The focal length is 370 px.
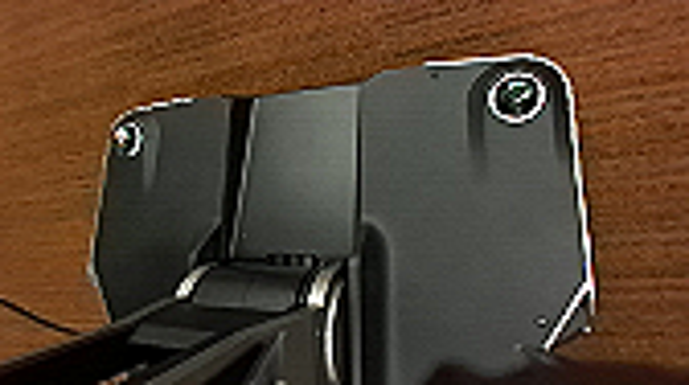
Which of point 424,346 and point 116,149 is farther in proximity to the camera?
point 116,149

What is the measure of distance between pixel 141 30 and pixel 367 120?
669mm

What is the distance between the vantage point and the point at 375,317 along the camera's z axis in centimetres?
39.8

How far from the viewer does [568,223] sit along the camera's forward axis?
0.366 meters

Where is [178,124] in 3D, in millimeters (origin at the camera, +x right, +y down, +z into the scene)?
(-241, -99, 540)

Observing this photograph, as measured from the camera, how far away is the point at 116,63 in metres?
0.820

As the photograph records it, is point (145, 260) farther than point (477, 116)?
Yes

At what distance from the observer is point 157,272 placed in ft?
1.662

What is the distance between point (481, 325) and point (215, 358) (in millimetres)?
274

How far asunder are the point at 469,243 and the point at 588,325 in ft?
0.446

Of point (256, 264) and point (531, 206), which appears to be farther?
point (256, 264)

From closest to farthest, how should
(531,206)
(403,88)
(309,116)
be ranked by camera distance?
(531,206) < (403,88) < (309,116)

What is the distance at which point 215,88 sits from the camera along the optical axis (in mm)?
569

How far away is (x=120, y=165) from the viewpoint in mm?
558

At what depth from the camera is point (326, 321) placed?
0.365m

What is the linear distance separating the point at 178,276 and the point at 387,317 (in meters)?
0.284

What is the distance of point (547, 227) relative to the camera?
0.371 m

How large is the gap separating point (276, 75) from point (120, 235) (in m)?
0.330

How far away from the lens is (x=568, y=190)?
369 mm

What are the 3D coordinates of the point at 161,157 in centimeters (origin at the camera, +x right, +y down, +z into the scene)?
(-26.4, -5.1, 53.8)

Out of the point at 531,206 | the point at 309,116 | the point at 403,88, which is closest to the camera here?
the point at 531,206

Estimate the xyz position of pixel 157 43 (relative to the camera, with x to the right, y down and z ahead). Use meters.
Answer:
(-0.377, -0.304, 0.751)

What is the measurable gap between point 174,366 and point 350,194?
0.286 meters
